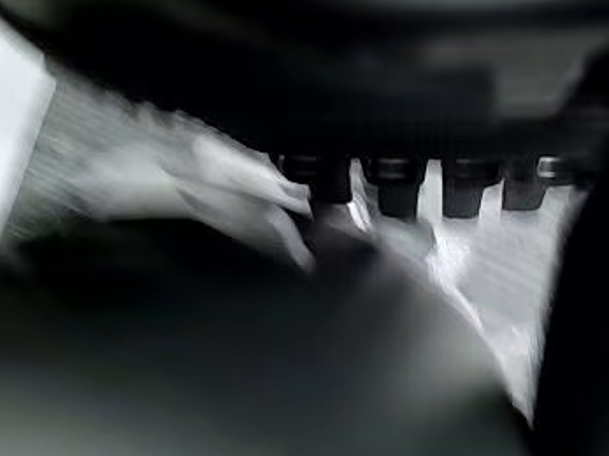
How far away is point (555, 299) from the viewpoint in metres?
0.060

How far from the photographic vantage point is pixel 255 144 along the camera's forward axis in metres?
0.074

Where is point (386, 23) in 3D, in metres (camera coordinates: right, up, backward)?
(0.007, 0.017, -0.048)

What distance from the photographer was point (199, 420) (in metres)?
0.092

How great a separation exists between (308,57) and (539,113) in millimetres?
23

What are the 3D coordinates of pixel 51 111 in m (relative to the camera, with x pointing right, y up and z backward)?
(-0.237, 0.107, -0.606)

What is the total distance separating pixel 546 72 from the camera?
0.048 m

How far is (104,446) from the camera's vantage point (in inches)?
3.35

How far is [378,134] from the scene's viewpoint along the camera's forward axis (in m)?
0.063

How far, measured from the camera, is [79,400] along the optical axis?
0.294 ft

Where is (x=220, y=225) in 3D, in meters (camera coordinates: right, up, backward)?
(-0.019, 0.000, -0.135)

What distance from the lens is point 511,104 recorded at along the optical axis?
5.2 centimetres

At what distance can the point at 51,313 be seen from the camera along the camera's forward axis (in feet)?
0.334

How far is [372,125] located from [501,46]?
1.8cm
